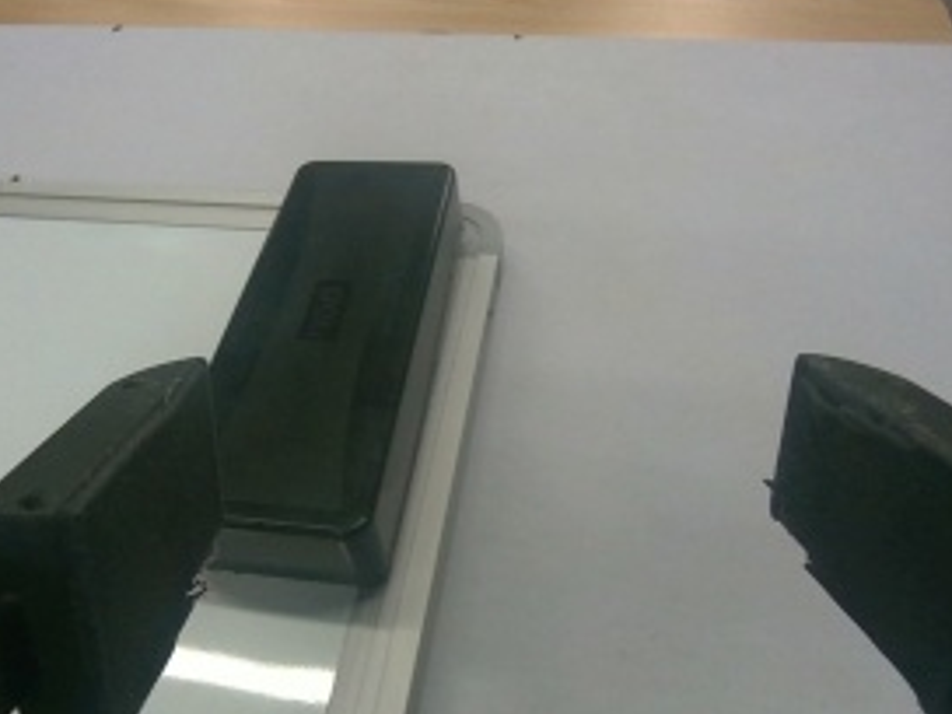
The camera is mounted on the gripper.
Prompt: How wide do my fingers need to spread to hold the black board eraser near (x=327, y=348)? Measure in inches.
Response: It measures about 2.1 inches.

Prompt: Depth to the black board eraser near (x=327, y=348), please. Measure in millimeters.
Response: 186 millimeters or so.

